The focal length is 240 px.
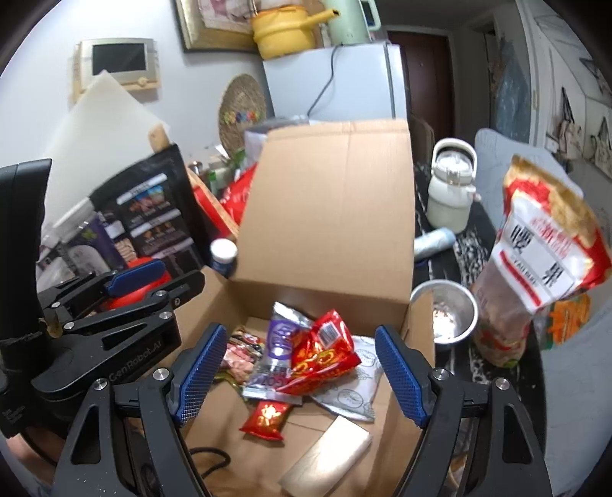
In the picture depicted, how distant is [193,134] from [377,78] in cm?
63.7

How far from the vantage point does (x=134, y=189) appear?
0.259 metres

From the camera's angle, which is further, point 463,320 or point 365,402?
point 463,320

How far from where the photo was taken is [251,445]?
214 mm

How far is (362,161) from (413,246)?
5.15 inches

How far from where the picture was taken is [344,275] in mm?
263

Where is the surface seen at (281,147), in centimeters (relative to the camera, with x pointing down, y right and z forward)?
(-17.6, -3.1, 33.6)

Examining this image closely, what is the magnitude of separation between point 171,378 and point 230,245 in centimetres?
25.1

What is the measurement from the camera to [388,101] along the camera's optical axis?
65.8 cm

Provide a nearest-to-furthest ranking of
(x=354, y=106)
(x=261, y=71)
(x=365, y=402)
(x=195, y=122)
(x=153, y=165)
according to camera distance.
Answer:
(x=365, y=402) < (x=153, y=165) < (x=195, y=122) < (x=354, y=106) < (x=261, y=71)

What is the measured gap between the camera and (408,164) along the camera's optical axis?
261 mm

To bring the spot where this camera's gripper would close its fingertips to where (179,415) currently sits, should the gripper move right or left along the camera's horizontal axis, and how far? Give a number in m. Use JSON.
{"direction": "left", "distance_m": 0.037}

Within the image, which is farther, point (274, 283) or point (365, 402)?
point (274, 283)

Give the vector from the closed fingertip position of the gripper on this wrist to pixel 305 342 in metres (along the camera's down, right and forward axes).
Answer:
(0.063, 0.004, 0.148)

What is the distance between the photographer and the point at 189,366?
6.9 centimetres

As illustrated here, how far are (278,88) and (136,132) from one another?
60.4 centimetres

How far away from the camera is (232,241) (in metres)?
0.335

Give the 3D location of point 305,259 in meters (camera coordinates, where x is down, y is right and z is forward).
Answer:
(-0.002, 0.005, 0.282)

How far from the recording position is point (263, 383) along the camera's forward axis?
0.771 feet

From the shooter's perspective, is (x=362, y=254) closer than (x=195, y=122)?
Yes

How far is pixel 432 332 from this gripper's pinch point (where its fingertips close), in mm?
116

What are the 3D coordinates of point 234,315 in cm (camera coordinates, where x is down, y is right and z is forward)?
(7.9, -9.8, 32.7)

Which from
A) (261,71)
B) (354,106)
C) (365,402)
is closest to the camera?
(365,402)

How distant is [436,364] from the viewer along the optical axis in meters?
0.250

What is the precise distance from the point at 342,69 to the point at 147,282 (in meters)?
0.866

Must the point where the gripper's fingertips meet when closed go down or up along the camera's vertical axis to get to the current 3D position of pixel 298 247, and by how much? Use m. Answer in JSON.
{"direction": "up", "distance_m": 0.052}
